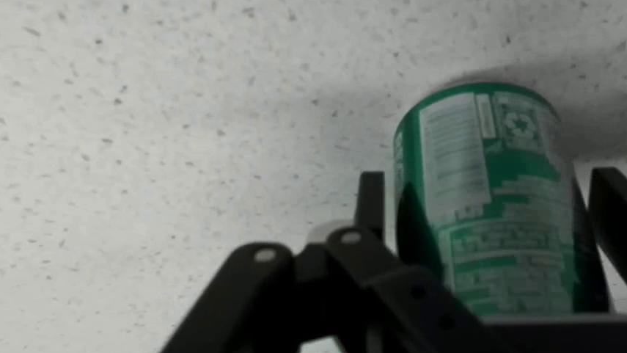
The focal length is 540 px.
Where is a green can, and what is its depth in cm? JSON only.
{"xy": [502, 226], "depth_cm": 13.2}
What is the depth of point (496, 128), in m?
0.150
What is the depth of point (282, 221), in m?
0.225
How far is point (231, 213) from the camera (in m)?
0.219
